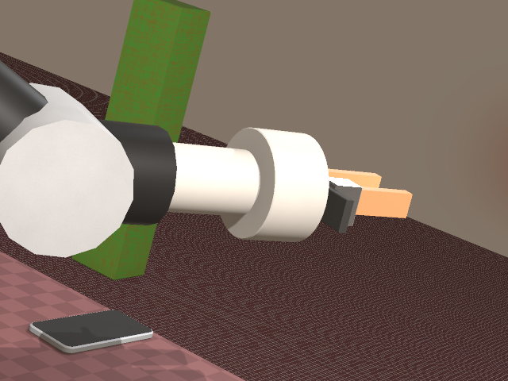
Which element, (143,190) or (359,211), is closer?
(143,190)

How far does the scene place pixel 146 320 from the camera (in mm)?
3458

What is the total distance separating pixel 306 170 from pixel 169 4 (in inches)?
112.61

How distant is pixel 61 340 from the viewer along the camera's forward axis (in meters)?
1.261

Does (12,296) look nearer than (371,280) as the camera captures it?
Yes

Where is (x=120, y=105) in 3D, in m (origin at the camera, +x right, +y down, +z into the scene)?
(-0.419, -0.267, 3.663)

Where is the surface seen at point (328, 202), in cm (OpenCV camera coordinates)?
(4.8, 0.7, 75.7)

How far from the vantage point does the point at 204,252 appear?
4.269 meters

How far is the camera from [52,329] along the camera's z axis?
128.7 cm

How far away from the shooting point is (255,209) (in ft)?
2.470

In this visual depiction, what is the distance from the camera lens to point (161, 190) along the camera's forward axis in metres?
0.700

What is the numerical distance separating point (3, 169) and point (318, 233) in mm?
4361

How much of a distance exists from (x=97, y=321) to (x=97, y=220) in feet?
2.273

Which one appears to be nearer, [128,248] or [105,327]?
[105,327]

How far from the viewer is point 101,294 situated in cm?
356.3

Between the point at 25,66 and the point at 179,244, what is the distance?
9.936 feet

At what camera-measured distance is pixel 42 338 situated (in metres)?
1.271
